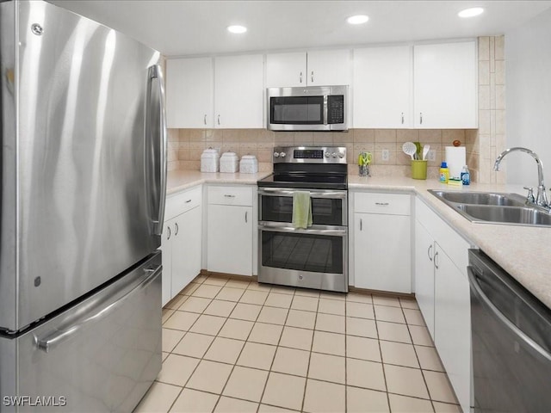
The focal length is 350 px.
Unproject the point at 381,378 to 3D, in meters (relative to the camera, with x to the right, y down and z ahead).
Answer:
(0.55, 0.89, 1.79)

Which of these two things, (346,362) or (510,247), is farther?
(346,362)

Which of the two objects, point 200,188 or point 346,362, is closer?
point 346,362

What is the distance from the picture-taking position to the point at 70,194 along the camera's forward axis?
108 centimetres

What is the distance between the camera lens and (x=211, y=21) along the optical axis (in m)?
2.40

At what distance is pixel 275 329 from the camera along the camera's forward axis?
226 centimetres

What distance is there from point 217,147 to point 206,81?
2.20 ft

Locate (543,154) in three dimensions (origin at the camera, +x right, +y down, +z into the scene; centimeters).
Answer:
(181, -35, 233)

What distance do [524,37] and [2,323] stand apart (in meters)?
3.35

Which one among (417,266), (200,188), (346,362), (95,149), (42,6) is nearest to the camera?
(42,6)

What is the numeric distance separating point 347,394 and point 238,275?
1.56 meters

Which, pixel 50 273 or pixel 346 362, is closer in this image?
pixel 50 273

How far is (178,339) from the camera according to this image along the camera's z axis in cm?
213

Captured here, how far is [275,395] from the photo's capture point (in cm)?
167

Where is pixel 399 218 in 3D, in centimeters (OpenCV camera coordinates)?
(95, 10, 265)

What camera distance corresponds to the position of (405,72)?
2850mm

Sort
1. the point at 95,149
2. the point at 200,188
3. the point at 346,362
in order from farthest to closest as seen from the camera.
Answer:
the point at 200,188
the point at 346,362
the point at 95,149

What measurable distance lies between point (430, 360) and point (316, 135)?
7.03ft

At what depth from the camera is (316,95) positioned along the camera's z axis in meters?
2.95

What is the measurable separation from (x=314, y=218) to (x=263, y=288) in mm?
740

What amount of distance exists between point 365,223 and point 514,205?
1002mm

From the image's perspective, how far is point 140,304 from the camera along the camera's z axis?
59.2 inches

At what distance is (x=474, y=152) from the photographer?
9.45 feet
